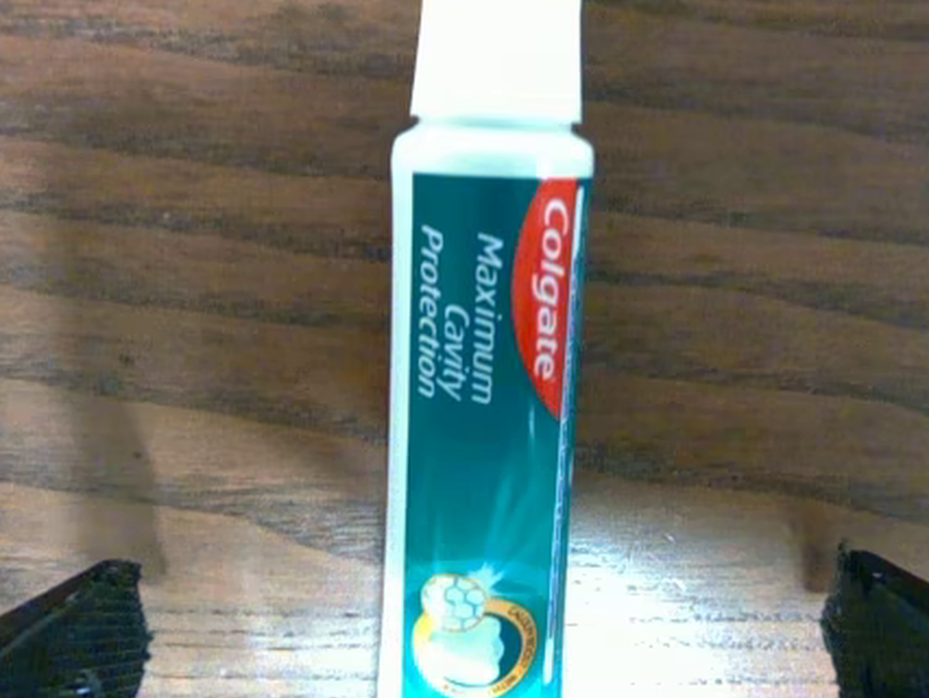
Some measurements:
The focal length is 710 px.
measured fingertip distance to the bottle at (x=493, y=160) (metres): 0.058
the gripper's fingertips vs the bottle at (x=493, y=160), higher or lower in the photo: lower
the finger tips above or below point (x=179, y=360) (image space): below
